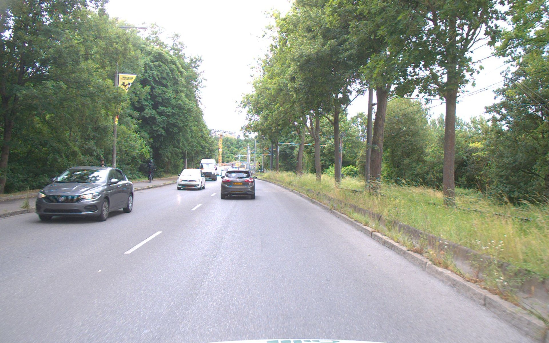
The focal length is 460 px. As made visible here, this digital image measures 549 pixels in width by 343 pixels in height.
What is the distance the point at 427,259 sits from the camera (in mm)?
7365

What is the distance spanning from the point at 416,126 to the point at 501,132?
1496 centimetres

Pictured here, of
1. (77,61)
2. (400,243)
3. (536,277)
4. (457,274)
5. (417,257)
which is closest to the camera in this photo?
(536,277)

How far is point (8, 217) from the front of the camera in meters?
13.5

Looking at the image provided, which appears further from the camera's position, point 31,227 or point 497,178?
point 497,178

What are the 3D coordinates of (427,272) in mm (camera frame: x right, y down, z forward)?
(2260, 1507, 7030)

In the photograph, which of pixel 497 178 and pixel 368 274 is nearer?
pixel 368 274

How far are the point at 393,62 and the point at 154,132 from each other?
38.9 metres

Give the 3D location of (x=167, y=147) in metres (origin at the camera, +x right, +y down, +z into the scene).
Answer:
(-12.23, -2.22, 50.51)

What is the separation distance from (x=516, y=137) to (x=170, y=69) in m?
34.9

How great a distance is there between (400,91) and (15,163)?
21382 mm

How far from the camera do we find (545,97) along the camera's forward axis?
2895cm

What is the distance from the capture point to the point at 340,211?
50.8ft

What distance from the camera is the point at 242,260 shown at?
25.6 ft

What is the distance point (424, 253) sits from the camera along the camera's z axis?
7.79 meters

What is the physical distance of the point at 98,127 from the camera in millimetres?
32108

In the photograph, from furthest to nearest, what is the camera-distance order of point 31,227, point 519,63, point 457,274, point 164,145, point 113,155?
point 164,145 > point 113,155 > point 519,63 > point 31,227 > point 457,274

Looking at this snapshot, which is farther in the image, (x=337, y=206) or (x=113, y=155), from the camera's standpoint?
(x=113, y=155)

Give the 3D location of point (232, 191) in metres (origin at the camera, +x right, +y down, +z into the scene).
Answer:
(-2.27, 1.07, 22.60)

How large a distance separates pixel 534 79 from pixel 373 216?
22.2 metres

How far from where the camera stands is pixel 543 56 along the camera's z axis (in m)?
31.7

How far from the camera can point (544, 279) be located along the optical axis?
503cm

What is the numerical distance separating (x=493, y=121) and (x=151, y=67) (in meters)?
33.3
